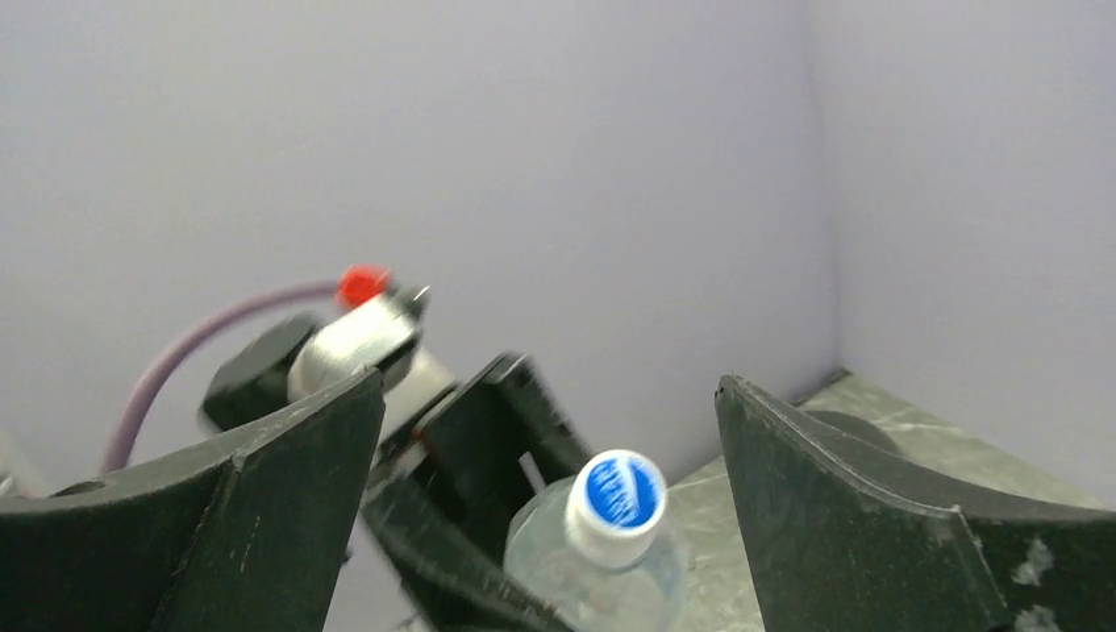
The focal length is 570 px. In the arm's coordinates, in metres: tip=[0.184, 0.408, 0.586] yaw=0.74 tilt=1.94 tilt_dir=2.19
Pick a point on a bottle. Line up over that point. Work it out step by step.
Bottle: at (598, 553)
Spot straight below the gripper: (613, 546)
Offset right in the image ≈ -0.008 m
Offset up in the image ≈ 0.009 m
Image right, in the arm's axes = (cos(yaw), sin(yaw)) = (cos(0.74), sin(0.74)) = (0.738, 0.674)
Image up, in the arm's axes = (-sin(yaw), cos(yaw)) = (-0.674, 0.738)
Move = offset right × image right + offset up × image up = -0.008 × (0.738, 0.674) + 0.009 × (-0.674, 0.738) = (-0.012, 0.001) m
Goal = tip + move = (0.184, 0.408) + (-0.012, 0.001) = (0.172, 0.409) m
Length of the move = √((-0.012)² + 0.001²) = 0.012 m
Lined up before moving (within 0.02 m)? 0.012 < 0.02, so yes
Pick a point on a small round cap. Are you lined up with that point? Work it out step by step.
Small round cap: at (617, 494)
Spot straight below the gripper: (613, 546)
Offset right in the image ≈ 0.005 m
Offset up in the image ≈ 0.014 m
Image right, in the arm's axes = (cos(yaw), sin(yaw)) = (cos(0.74), sin(0.74)) = (0.738, 0.674)
Image up, in the arm's axes = (-sin(yaw), cos(yaw)) = (-0.674, 0.738)
Move = offset right × image right + offset up × image up = 0.005 × (0.738, 0.674) + 0.014 × (-0.674, 0.738) = (-0.006, 0.014) m
Goal = tip + move = (0.184, 0.408) + (-0.006, 0.014) = (0.178, 0.422) m
Length of the move = √((-0.006)² + 0.014²) = 0.015 m
Lined up (within 0.02 m)? 0.015 < 0.02, so yes
